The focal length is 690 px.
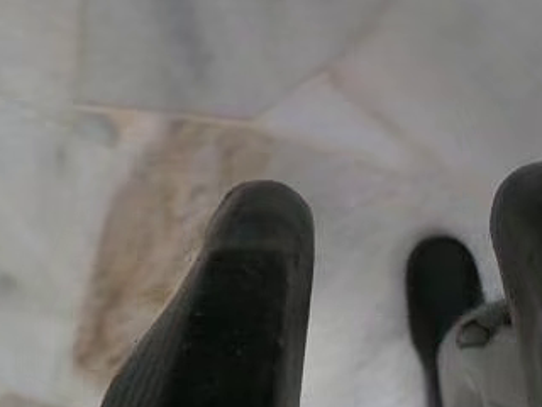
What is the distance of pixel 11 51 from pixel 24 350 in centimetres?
28.5

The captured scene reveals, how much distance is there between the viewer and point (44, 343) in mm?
699

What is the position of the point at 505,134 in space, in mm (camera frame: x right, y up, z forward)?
(214, 62, 604)

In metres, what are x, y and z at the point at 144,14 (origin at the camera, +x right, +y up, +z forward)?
(-0.114, 0.174, 0.650)

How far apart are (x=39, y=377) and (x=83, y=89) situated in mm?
281

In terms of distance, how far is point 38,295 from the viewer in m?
0.70

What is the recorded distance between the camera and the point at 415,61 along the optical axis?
0.61m

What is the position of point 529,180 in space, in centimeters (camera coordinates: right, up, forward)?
(3.7, 0.3, 9.4)

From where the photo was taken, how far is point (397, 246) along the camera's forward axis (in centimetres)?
63.0

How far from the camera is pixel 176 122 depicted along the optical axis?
0.65 metres

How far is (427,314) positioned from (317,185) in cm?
15.4

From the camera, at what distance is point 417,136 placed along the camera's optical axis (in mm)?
618

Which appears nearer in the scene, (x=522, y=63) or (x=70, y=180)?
(x=522, y=63)

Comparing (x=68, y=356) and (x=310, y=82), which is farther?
(x=68, y=356)

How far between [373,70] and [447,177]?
0.12 m

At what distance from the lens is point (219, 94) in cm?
64.5

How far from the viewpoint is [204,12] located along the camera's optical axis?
0.64 metres

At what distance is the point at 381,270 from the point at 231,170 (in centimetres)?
16.8

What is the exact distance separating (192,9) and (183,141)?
12.2 centimetres

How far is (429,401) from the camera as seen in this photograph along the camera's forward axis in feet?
2.09
